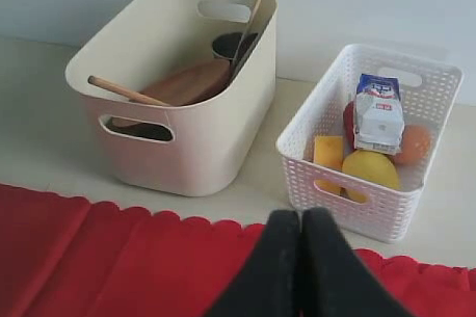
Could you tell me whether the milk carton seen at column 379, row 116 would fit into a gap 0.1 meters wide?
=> yes
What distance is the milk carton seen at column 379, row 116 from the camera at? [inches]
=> 20.9 inches
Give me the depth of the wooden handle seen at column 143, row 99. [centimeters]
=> 46.6 centimeters
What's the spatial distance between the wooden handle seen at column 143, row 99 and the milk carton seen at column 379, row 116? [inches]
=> 9.2 inches
